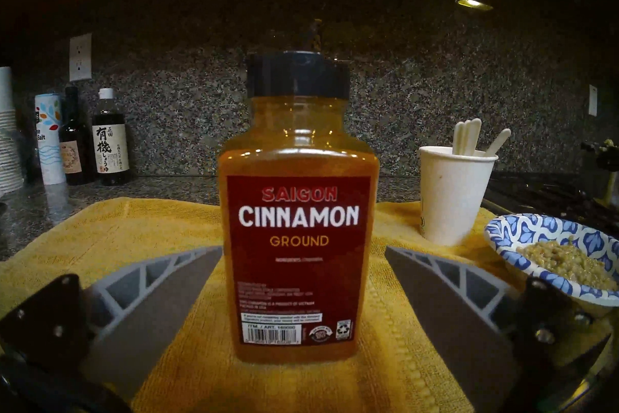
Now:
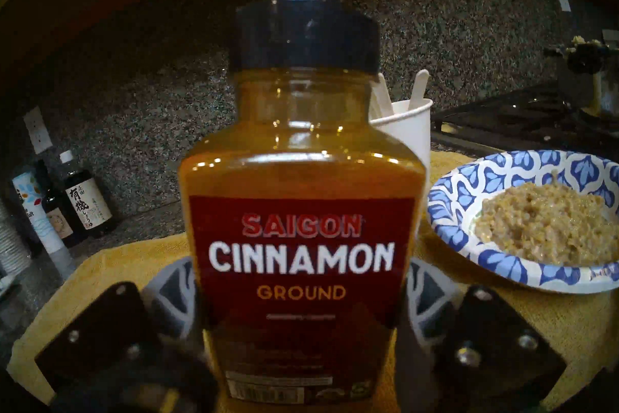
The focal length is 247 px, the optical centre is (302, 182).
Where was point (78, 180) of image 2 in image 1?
[110, 121]
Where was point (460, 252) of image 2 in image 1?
[525, 270]
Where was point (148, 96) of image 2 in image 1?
[209, 68]
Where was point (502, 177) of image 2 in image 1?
[533, 233]
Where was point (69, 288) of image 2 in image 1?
[77, 225]
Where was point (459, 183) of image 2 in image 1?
[505, 228]
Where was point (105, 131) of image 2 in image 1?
[153, 85]
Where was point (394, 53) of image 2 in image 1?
[439, 107]
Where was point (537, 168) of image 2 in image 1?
[559, 232]
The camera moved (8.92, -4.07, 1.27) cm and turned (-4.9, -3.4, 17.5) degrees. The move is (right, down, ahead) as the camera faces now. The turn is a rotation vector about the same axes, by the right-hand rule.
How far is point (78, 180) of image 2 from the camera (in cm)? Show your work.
Same point in image 1: (110, 121)
Lens distortion: too large to triangulate
Estimated depth: about 46.7 cm
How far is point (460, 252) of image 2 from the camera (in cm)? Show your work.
Same point in image 1: (525, 270)
Lens distortion: too large to triangulate
Estimated depth: about 13.1 cm
